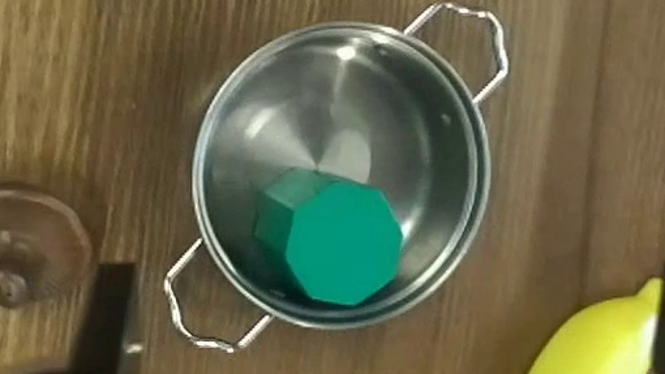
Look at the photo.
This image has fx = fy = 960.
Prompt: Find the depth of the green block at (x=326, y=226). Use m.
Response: 0.295

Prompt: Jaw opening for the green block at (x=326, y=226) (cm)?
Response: 4.8

